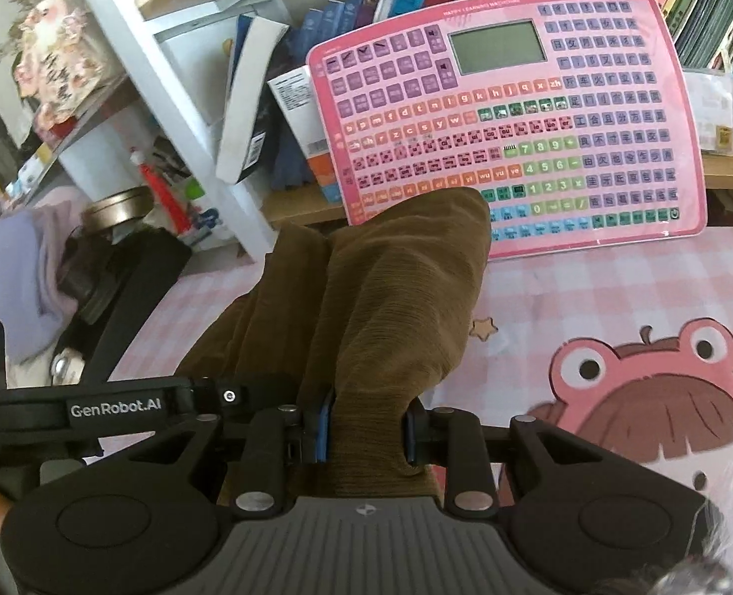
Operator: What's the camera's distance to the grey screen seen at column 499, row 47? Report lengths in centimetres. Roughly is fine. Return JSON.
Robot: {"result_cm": 23}
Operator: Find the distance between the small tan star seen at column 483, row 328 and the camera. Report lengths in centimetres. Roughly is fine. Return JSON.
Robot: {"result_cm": 25}
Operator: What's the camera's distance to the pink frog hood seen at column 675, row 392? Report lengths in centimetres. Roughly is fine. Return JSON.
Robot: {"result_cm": 16}
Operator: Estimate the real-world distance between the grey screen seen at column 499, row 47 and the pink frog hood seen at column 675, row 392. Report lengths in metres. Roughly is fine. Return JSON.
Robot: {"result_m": 0.27}
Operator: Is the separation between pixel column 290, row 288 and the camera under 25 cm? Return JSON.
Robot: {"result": true}
